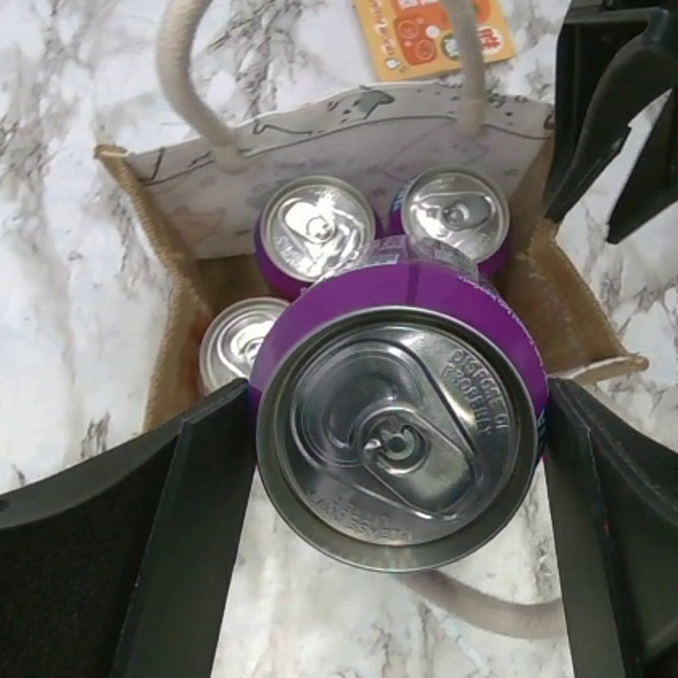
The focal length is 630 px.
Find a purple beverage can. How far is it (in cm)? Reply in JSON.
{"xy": [398, 380], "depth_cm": 11.8}
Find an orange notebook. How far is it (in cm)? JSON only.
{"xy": [405, 24], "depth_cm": 45.3}
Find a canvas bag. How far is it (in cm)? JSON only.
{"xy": [197, 194], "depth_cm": 30.5}
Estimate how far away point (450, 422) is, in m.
0.118
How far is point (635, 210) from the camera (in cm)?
25.9
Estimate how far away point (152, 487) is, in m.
0.089
